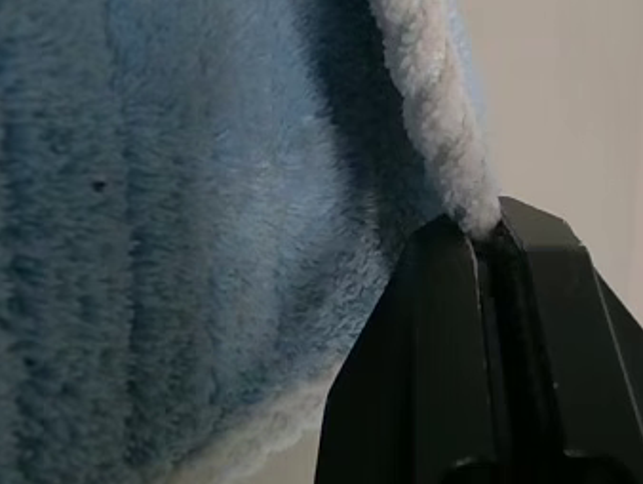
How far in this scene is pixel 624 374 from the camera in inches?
2.51

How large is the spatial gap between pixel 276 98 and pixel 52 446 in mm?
44

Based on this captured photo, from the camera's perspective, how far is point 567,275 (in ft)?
0.23

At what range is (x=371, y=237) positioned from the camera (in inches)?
3.86

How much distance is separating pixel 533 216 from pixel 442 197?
0.01 metres

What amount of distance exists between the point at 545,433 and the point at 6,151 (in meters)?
0.05

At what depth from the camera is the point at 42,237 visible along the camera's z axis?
0.07 metres

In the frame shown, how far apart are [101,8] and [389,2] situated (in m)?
0.03

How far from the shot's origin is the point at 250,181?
0.283 ft

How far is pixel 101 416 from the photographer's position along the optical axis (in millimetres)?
71

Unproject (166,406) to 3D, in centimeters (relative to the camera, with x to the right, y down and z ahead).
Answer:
(-1.5, 1.6, 7.8)

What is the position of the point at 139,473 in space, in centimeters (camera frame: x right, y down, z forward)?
(-1.7, 2.2, 7.6)

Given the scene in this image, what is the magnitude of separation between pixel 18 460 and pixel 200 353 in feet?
0.07

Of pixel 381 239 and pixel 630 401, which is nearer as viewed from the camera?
pixel 630 401

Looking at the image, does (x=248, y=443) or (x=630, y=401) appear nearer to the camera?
(x=630, y=401)

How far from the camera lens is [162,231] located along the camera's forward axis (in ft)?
0.25

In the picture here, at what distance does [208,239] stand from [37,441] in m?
0.03

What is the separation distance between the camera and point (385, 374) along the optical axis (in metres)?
0.07

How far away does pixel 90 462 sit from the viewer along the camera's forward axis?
0.07 meters

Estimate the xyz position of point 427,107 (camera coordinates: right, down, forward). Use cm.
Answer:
(1.2, -1.6, 8.7)

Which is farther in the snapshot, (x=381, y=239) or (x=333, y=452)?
(x=381, y=239)
